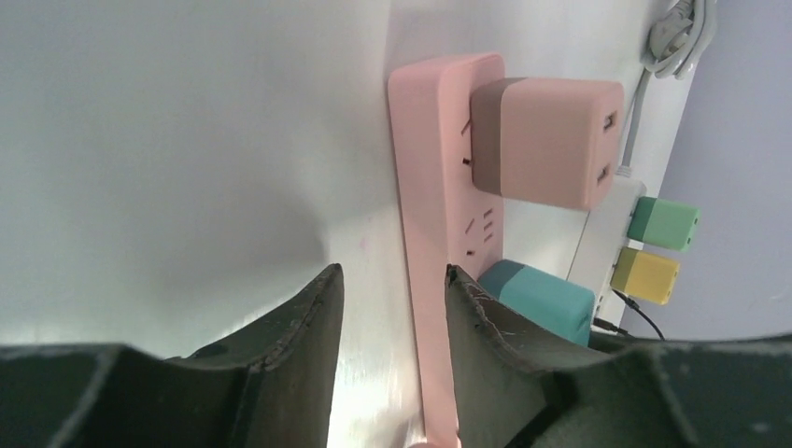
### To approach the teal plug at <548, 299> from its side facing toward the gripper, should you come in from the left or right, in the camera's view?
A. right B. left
B.

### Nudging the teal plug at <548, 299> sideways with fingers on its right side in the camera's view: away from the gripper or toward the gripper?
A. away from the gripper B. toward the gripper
B.

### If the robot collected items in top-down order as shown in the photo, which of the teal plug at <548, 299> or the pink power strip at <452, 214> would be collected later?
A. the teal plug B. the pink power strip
A.

